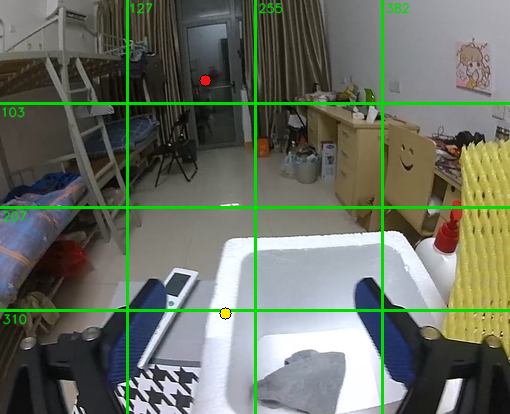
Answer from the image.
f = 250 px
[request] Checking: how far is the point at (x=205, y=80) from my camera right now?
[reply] About 3.315 metres.
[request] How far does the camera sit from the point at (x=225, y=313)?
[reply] About 0.160 metres.
